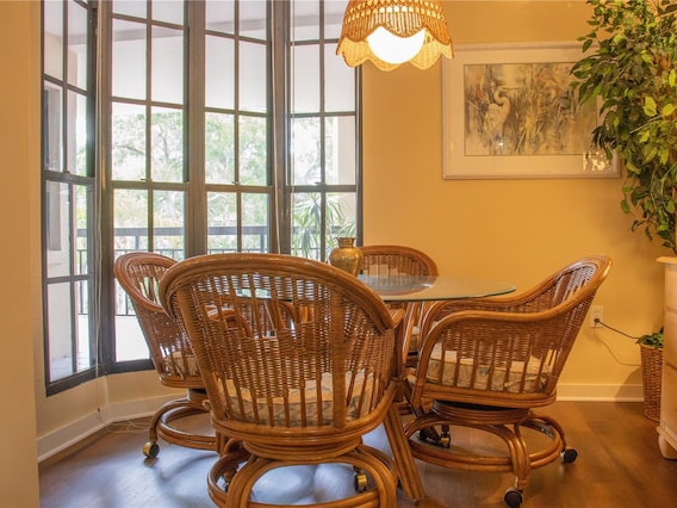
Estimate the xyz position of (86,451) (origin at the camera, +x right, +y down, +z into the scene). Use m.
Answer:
(-1.05, 0.82, 2.31)

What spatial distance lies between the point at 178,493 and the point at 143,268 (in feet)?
2.97

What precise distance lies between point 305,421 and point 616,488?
4.22 feet

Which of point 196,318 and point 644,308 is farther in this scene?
point 644,308

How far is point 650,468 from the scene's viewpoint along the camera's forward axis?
2081 mm

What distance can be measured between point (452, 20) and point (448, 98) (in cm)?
44

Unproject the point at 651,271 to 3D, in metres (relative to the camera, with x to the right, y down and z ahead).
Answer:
(1.72, 0.09, 2.94)

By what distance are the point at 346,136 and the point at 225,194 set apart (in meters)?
0.78

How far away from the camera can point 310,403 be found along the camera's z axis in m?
1.37

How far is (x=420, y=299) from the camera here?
161cm

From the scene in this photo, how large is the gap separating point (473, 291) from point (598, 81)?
152 centimetres

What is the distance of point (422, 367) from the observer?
5.80 feet

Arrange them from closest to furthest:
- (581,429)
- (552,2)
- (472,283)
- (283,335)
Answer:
1. (283,335)
2. (472,283)
3. (581,429)
4. (552,2)

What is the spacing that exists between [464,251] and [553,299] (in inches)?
38.3

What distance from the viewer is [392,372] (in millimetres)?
1786

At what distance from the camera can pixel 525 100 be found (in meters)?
3.00

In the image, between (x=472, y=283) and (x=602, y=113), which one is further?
(x=602, y=113)

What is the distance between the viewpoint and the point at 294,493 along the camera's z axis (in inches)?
75.0

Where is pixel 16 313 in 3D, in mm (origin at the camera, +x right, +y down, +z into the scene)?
(-780, 143, 1348)

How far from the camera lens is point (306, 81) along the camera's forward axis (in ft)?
10.4

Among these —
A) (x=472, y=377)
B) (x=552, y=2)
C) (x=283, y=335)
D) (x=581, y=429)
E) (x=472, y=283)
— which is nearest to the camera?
(x=283, y=335)

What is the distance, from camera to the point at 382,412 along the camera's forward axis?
57.9 inches

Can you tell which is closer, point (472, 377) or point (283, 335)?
point (283, 335)
